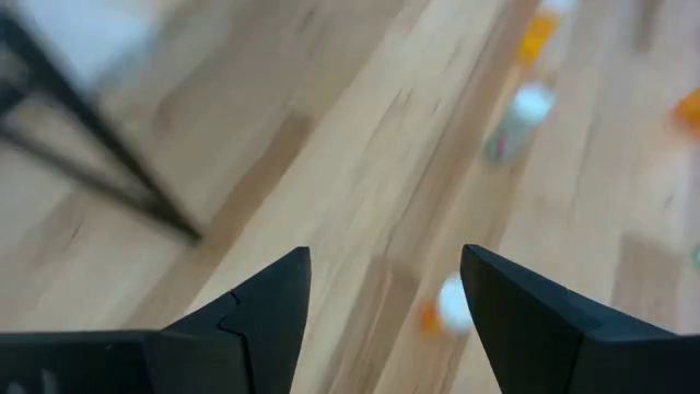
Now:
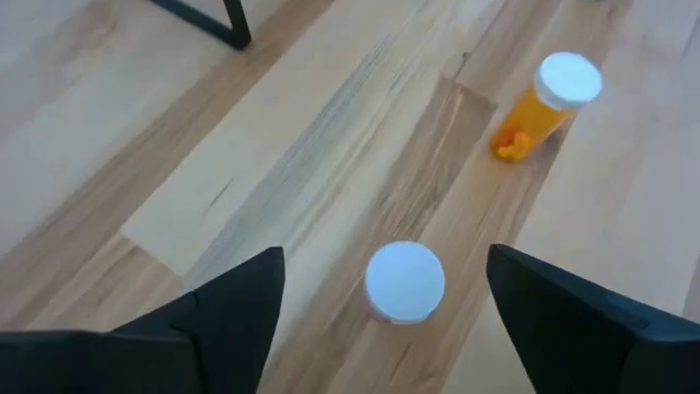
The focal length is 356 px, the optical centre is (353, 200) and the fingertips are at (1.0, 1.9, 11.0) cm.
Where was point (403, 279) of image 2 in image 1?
out of view
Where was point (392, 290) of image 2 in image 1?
out of view
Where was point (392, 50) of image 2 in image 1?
[329, 232]
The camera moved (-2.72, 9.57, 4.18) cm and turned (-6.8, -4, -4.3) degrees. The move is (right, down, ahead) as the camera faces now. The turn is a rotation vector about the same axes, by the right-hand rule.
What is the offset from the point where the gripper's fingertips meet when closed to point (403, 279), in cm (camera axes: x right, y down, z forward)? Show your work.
Match in image 1: out of view, so can't triangulate
Estimated depth ≈ 13.7 cm
Right of the camera = (x − centre x) × depth ÷ focal length = (403 − 353) × 13.7 ÷ 356 = 1.9 cm
Down from the camera = (y − centre y) × depth ÷ focal length = (279 − 200) × 13.7 ÷ 356 = 3.0 cm
Offset = (right, down, depth) − fingertips = (1.9, 3.0, 13.7) − (1.0, 1.9, 11.0) = (0.9, 1.1, 2.7) cm
Would closing now pinch that exact spot? no
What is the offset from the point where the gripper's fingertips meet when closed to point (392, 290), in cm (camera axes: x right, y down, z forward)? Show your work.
Match in image 1: out of view, so can't triangulate
Estimated depth ≈ 13.6 cm
Right of the camera = (x − centre x) × depth ÷ focal length = (392 − 353) × 13.6 ÷ 356 = 1.5 cm
Down from the camera = (y − centre y) × depth ÷ focal length = (290 − 200) × 13.6 ÷ 356 = 3.4 cm
Offset = (right, down, depth) − fingertips = (1.5, 3.4, 13.6) − (1.0, 1.9, 11.0) = (0.5, 1.5, 2.6) cm
Would closing now pinch that exact spot? no
